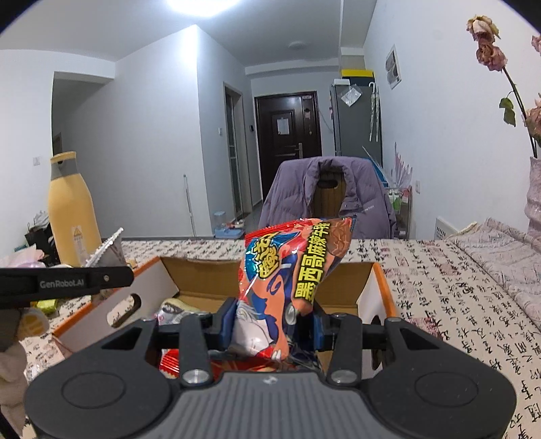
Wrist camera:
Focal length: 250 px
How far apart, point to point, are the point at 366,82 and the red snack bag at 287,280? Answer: Approximately 318.9 centimeters
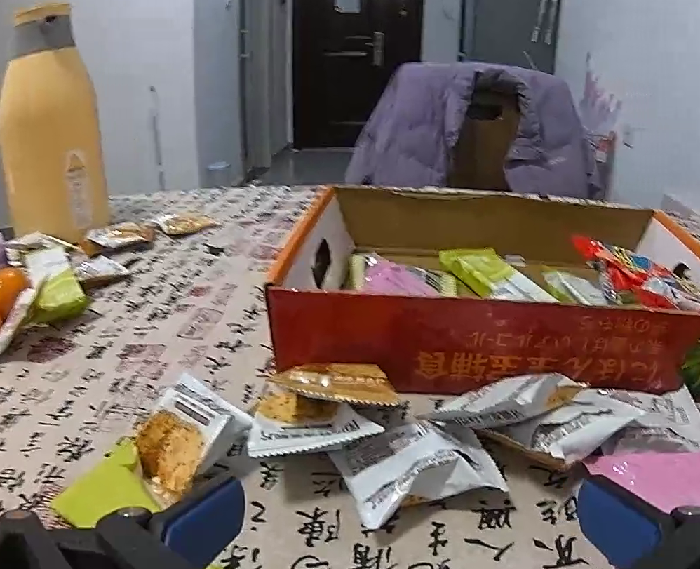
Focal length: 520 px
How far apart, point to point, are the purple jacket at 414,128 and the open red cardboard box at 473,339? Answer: Approximately 103.7 centimeters
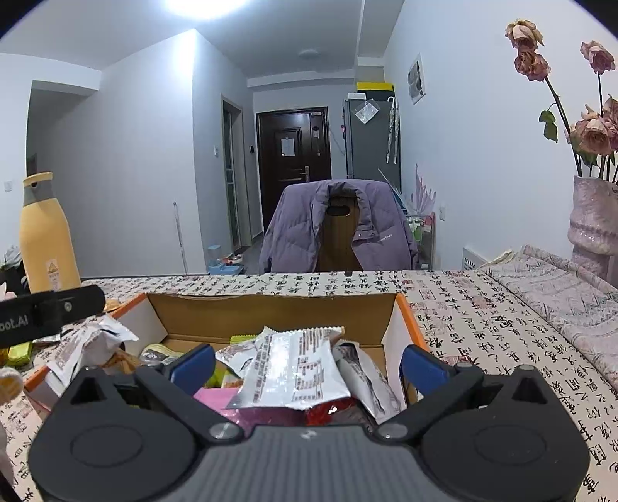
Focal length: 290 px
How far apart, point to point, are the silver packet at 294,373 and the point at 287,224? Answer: Approximately 101.0 centimeters
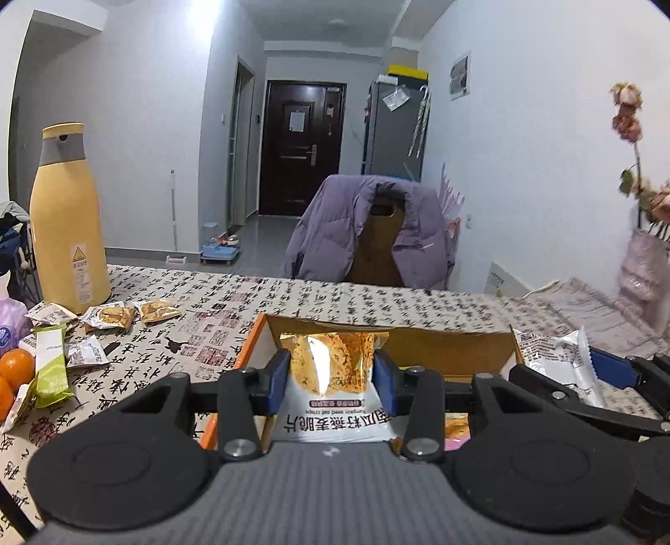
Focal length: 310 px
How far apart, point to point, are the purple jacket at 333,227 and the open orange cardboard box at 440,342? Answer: Approximately 81.3 centimeters
